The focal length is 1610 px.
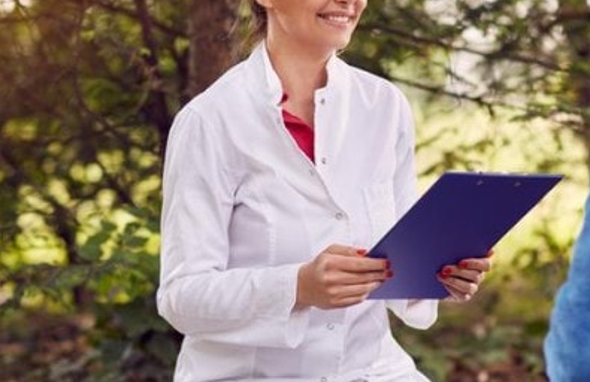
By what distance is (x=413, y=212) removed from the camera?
278 centimetres

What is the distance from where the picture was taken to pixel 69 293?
5.16 metres

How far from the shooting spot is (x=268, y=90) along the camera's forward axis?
334cm

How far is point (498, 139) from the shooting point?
5388 millimetres

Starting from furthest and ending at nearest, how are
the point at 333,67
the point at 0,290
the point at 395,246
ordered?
the point at 0,290 → the point at 333,67 → the point at 395,246

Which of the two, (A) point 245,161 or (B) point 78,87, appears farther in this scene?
(B) point 78,87

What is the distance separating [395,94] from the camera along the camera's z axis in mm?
3528

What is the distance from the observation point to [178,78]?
5.04 meters

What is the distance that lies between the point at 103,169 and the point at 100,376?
0.72m

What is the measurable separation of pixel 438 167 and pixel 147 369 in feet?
3.84

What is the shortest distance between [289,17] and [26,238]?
1.99 meters

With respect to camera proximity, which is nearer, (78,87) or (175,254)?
(175,254)

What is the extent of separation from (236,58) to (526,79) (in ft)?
3.18

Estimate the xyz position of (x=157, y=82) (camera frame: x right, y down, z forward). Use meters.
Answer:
(-0.41, -0.32, 4.83)

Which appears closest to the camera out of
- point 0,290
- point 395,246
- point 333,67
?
point 395,246

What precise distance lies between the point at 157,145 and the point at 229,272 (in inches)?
80.0

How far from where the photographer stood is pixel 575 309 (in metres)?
2.32

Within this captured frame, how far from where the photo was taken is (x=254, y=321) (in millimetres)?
3135

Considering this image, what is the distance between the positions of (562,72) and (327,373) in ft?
6.73

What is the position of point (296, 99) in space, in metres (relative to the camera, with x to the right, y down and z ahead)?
(0.00, -0.19, 3.41)

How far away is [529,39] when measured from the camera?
5.10 meters

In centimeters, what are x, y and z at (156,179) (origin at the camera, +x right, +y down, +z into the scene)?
(-46, -4, 528)

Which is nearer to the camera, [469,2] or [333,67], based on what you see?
[333,67]
